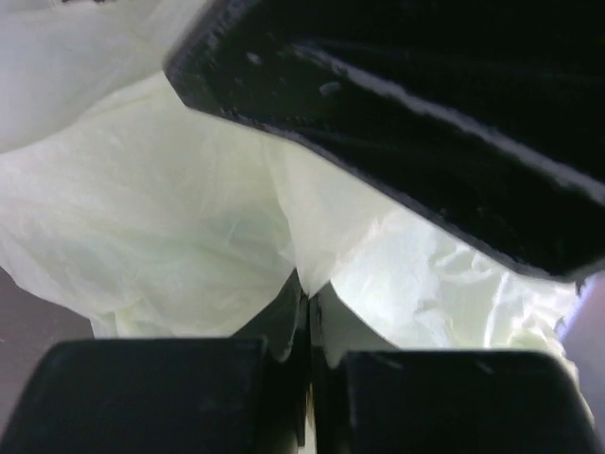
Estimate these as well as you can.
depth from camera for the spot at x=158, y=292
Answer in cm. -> It's about 17.2 centimetres away.
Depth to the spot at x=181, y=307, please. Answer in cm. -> Roughly 17.3 centimetres from the viewpoint.
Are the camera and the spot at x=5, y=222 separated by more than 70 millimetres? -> yes
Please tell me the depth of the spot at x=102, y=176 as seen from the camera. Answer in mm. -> The spot at x=102, y=176 sits about 168 millimetres away.
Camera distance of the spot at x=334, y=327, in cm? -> The camera is 8.9 centimetres from the spot at x=334, y=327.
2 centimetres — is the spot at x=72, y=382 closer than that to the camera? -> no
